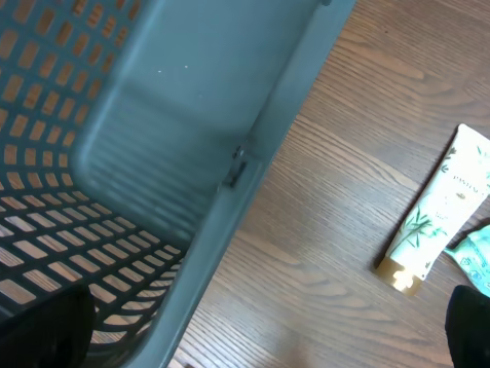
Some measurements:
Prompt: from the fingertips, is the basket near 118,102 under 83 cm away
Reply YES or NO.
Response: YES

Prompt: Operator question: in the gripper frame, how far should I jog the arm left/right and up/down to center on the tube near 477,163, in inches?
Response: Go 9.8 in right and 3.0 in down.

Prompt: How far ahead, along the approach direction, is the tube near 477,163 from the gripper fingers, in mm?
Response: 292 mm ahead.

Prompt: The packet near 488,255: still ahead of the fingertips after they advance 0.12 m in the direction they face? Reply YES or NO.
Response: YES

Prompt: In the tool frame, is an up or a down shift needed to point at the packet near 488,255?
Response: Shift down.

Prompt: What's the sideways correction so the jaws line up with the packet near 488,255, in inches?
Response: Close to 10.0 in right.

